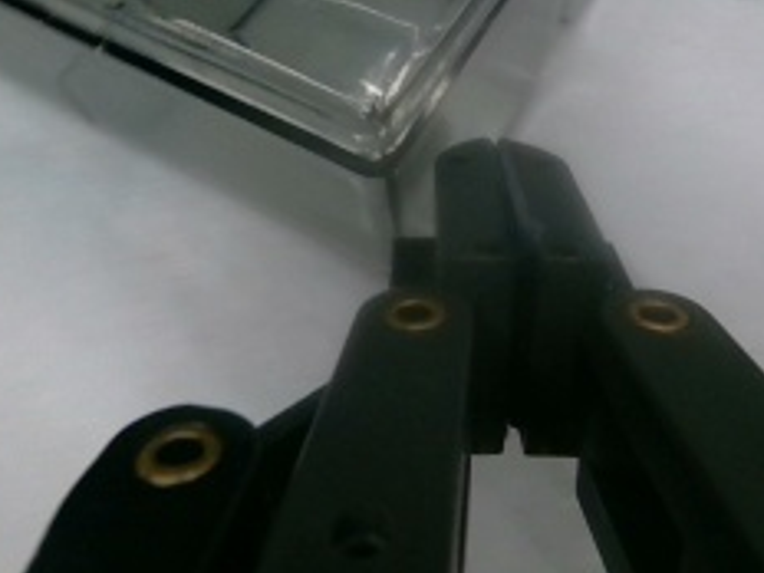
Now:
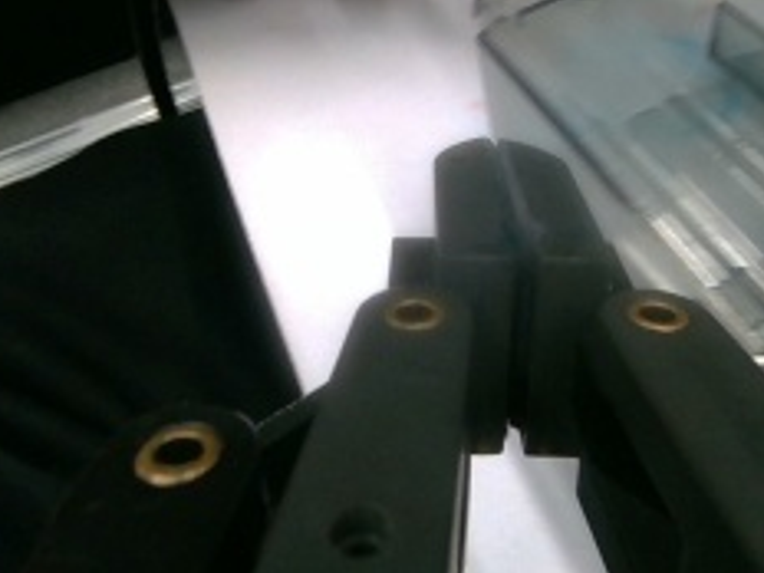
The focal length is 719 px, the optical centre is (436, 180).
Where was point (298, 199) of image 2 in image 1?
out of view
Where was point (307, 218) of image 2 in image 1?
out of view
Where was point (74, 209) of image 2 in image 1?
out of view
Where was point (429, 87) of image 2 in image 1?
out of view
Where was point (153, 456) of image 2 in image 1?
on the gripper
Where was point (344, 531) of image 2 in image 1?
on the gripper
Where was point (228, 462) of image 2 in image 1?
on the gripper
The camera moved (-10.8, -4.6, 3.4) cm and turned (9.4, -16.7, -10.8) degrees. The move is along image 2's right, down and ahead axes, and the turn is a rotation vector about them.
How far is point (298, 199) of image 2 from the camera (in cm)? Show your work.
Match in image 1: out of view, so can't triangulate
Depth by eye ≈ 18.1 cm
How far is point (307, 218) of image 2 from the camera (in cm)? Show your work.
Match in image 1: out of view, so can't triangulate
Depth by eye ≈ 17.6 cm
